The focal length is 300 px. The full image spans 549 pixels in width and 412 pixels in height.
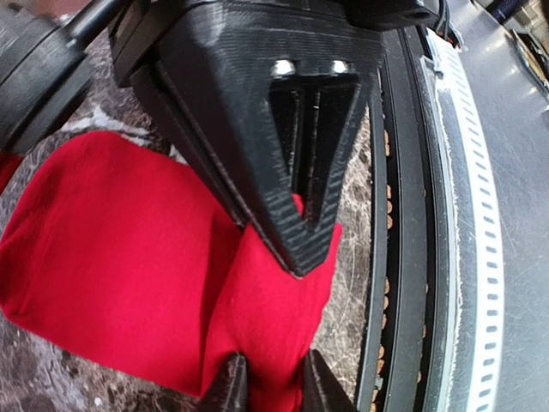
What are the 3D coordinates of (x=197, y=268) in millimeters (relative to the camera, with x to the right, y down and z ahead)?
(-25, 22, 101)

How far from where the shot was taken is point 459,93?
0.683 feet

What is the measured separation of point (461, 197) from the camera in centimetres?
16.3

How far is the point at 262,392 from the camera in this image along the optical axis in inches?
3.11

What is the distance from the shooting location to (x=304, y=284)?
91 mm

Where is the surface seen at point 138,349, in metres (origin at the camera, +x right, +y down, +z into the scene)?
(-0.045, 0.049, 0.088)

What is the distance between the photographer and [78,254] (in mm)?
89

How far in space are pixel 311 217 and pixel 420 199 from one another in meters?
0.098

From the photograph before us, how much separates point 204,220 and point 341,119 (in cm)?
6.0

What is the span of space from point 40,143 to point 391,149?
18.2 cm

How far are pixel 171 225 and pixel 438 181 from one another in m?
0.156

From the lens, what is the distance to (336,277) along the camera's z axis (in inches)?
4.86

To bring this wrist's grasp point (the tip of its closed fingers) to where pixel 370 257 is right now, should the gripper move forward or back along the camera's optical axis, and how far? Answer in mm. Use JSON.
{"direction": "forward", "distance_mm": 42}

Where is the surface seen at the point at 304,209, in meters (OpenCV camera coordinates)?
(0.012, 0.001, 0.090)

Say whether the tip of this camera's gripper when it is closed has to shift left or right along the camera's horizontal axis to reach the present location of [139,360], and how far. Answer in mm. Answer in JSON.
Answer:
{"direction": "left", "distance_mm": 47}

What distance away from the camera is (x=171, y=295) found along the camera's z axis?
96mm

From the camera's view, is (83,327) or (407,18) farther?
(83,327)

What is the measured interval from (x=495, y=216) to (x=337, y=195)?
0.170 m

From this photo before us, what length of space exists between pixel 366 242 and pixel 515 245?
15.5 centimetres

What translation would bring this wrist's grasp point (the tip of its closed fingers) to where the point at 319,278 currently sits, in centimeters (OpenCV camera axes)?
(1.5, -2.8, 0.6)

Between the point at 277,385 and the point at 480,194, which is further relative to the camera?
the point at 480,194

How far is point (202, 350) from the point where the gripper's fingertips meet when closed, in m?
0.025

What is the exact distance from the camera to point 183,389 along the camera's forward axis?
0.290 feet

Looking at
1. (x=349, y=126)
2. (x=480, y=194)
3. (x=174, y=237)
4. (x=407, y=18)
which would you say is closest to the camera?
(x=407, y=18)

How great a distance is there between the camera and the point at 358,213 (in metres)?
0.137

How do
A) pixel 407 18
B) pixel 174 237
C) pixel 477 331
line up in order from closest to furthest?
pixel 407 18, pixel 174 237, pixel 477 331

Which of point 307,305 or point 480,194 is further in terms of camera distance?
point 480,194
